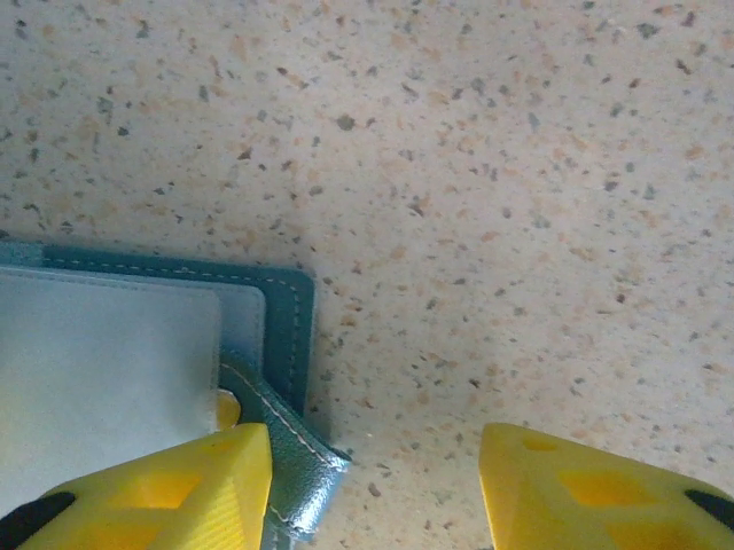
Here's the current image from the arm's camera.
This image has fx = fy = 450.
<question>Work out how far the point at (x=585, y=362) is from the camera's viewpoint. A rough figure will do.</question>
<answer>11 cm</answer>
<question>How far is the point at (x=585, y=362) to the point at (x=182, y=504)? A rough figure will do.</question>
<answer>9 cm</answer>
<question>Farther one, the point at (x=334, y=179) or the point at (x=182, y=504)?</question>
<answer>the point at (x=334, y=179)</answer>
<question>Distance between the point at (x=598, y=423) and the point at (x=454, y=188) please
A rough figure will do.</question>
<answer>7 cm</answer>
<question>i need the depth for the point at (x=415, y=65)
A rough figure will do.</question>
<answer>10 cm</answer>
<question>distance from camera to the point at (x=454, y=188)? A rough figure will do.</question>
<answer>10 cm</answer>
<question>What's the distance between the point at (x=602, y=243) and the point at (x=415, y=65)? A rough figure will do.</question>
<answer>6 cm</answer>
<question>what depth is the point at (x=598, y=423) at
A rough figure will do.</question>
<answer>11 cm</answer>
